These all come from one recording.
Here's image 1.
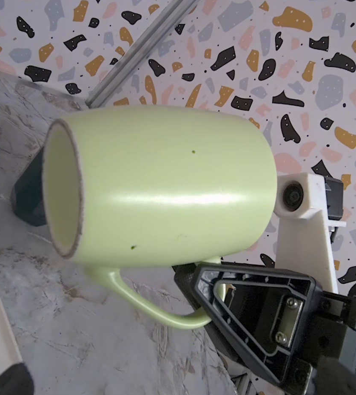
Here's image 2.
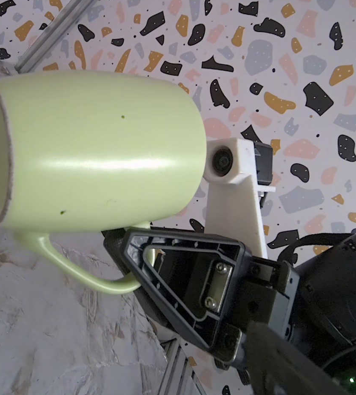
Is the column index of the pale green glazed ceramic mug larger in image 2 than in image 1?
no
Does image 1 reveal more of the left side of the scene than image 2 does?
yes
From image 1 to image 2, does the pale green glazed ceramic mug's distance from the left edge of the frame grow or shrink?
shrink
